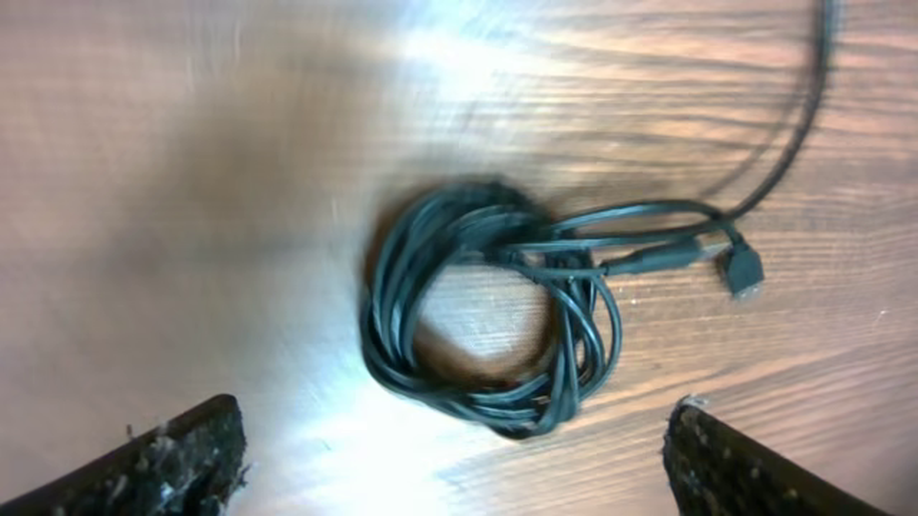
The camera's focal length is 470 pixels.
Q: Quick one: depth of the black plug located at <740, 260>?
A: 22.3 cm or so.
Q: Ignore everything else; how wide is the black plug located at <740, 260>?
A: 2.0 cm wide.
